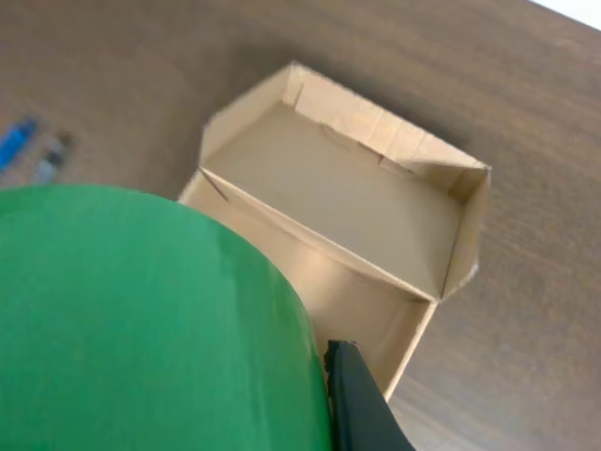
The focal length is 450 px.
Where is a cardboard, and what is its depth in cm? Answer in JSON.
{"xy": [332, 182], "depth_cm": 37.4}
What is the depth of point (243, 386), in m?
0.061
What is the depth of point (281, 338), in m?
0.074
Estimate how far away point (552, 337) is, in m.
0.392
